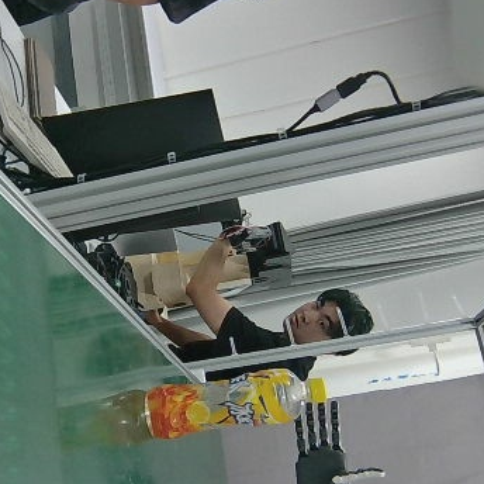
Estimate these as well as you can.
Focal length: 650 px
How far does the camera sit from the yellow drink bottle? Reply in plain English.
The distance from the camera to the yellow drink bottle comes out to 83.3 cm.
